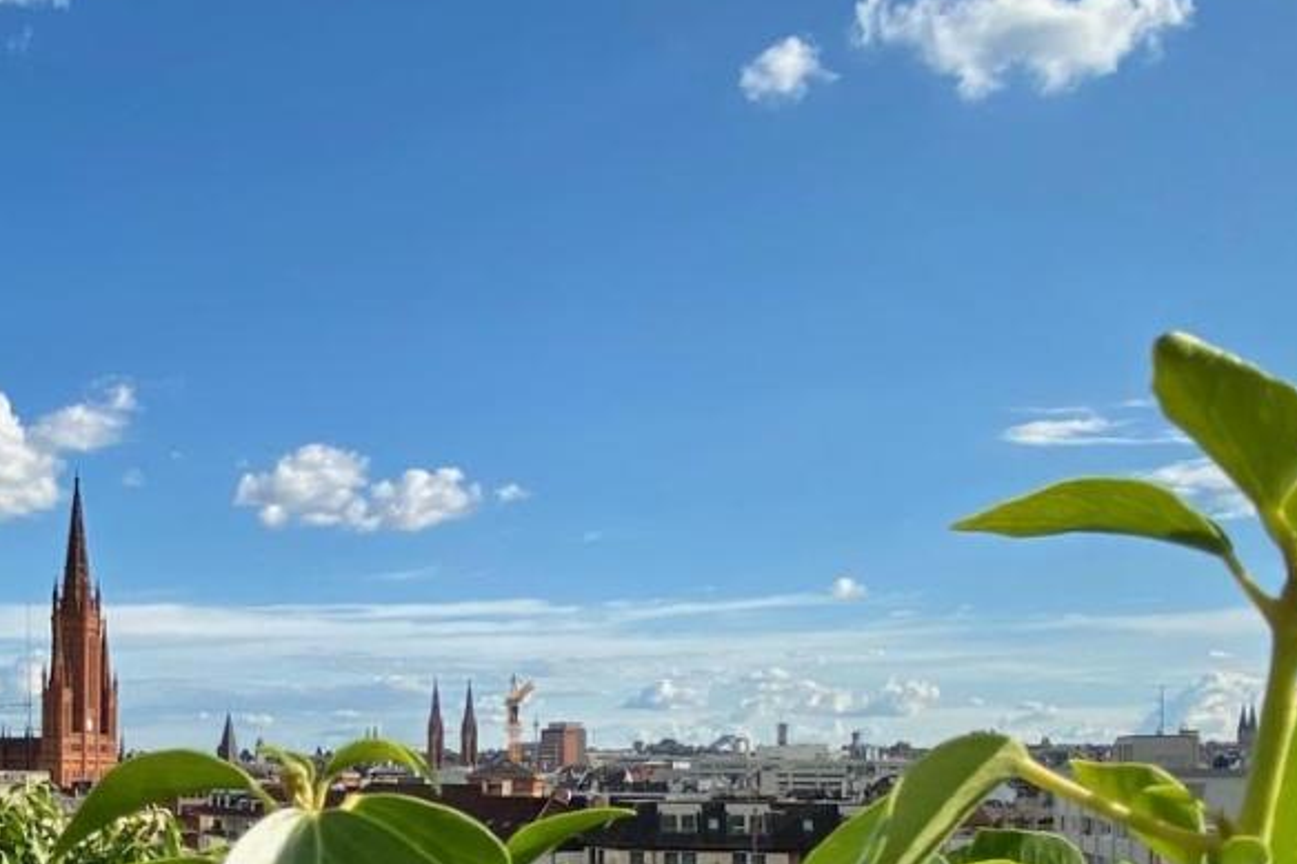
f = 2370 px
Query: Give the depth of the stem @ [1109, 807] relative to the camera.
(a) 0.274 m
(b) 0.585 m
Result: (b) 0.585 m
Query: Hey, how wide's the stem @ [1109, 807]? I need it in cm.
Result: 0.4 cm
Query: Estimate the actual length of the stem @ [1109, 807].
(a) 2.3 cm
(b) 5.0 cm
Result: (b) 5.0 cm
